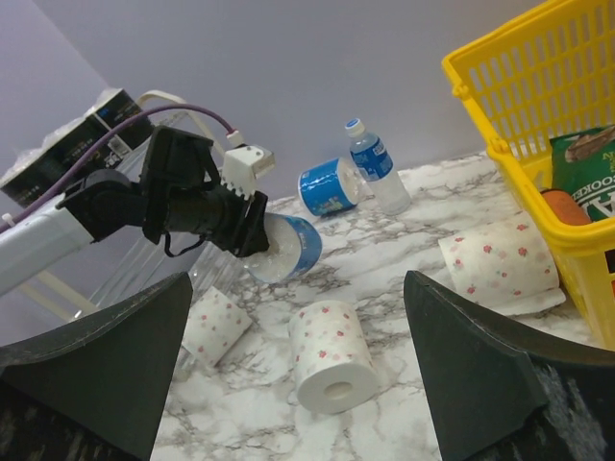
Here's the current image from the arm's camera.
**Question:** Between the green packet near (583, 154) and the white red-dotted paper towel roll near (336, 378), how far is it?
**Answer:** 46.9 cm

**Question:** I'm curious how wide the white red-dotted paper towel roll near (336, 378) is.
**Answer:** 10.3 cm

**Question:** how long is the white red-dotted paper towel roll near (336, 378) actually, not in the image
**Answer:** 15.0 cm

